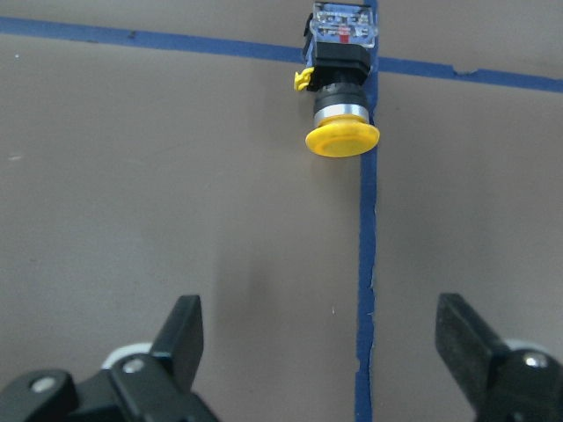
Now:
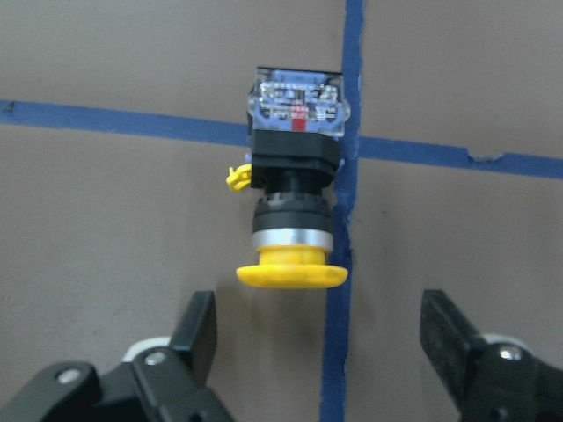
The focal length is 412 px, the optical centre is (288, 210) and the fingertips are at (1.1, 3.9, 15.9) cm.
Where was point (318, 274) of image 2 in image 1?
[364, 129]
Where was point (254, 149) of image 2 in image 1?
[317, 55]
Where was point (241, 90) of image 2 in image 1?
[294, 23]
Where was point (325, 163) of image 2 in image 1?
[363, 65]
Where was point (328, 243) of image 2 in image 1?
[366, 117]
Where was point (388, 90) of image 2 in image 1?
[396, 24]
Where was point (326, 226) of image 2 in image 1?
[365, 105]
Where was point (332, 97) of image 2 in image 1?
[365, 21]
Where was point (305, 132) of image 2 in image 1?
[349, 44]
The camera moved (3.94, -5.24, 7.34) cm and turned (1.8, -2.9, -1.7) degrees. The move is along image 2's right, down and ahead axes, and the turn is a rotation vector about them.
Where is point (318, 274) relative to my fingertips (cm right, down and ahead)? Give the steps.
Match in image 1: (364, 129)
Lens distortion: small
Corrected for the turn = (364, 129) rotated by (-1.8, 2.9, 1.7) degrees = (387, 144)
Parallax in y = 144 - 274 = -130 px
Pixels from centre = 144 - 210 = -66 px
Depth = (focal length * move down - pixels from centre * move ahead) / parallax = (412 * (-5.24) - (-66) * 7.34) / (-130) = (-2158.88 - (-484.44)) / (-130) = -1674.44 / (-130) = 12.9 cm
Right of the camera = (x - centre x) * depth / focal length = (318 - 288) * 12.9 / 412 = 0.9 cm
Down from the camera = (y - centre y) * depth / focal length = (274 - 210) * 12.9 / 412 = 2.0 cm
From the fingertips = (right, down, depth) - fingertips = (0.9, 2.0, 12.9) - (1.1, 3.9, 15.9) = (-0.2, -1.9, -3.0) cm
Between the fingers? no
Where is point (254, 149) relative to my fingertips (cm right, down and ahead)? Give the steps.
Match in image 1: (317, 55)
Lens distortion: small
Corrected for the turn = (317, 55) rotated by (-1.8, 2.9, 1.7) degrees = (342, 70)
Parallax in x = 342 - 254 = 88 px
Pixels from centre = 342 - 288 = 54 px
Depth = (focal length * move right - pixels from centre * move ahead) / parallax = (412 * 3.94 - 54 * 7.34) / 88 = (1623.28 - 396.36) / 88 = 1226.92 / 88 = 13.9 cm
Right of the camera = (x - centre x) * depth / focal length = (254 - 288) * 13.9 / 412 = -1.1 cm
Down from the camera = (y - centre y) * depth / focal length = (149 - 210) * 13.9 / 412 = -2.1 cm
From the fingertips = (right, down, depth) - fingertips = (-1.1, -2.1, 13.9) - (1.1, 3.9, 15.9) = (-2.2, -6.0, -2.0) cm
Between the fingers? no
